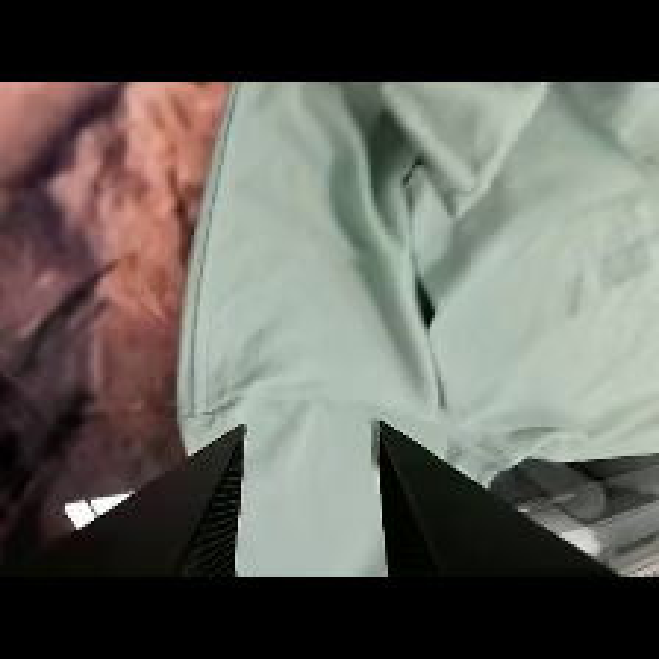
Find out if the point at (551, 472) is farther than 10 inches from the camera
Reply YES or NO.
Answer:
YES
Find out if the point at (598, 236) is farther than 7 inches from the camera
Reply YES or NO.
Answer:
YES
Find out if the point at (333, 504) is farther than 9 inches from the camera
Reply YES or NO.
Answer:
YES
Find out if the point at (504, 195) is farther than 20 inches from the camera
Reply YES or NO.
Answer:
NO
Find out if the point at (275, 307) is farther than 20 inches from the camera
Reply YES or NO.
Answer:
NO
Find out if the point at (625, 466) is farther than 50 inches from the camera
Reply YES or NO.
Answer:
NO
